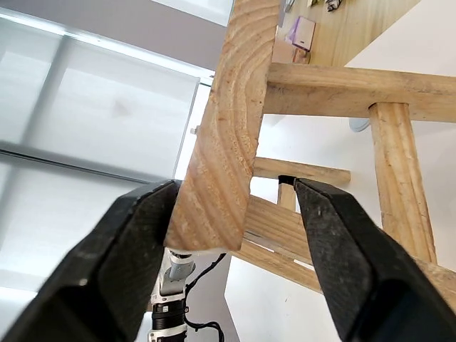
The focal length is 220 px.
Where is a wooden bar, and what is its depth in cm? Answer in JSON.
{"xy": [301, 89], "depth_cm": 12.4}
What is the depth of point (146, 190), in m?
0.076
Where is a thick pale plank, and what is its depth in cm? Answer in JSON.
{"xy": [406, 221], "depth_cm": 11.8}
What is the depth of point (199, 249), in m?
0.077
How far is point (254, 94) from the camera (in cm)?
9.8
